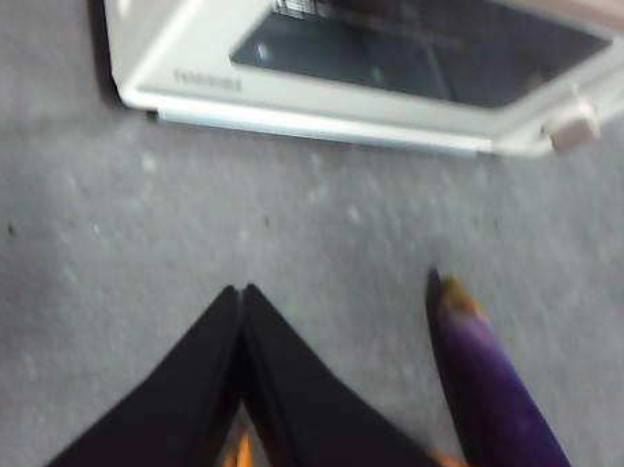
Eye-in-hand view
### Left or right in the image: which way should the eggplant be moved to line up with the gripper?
left

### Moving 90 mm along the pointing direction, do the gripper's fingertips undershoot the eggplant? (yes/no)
Yes.

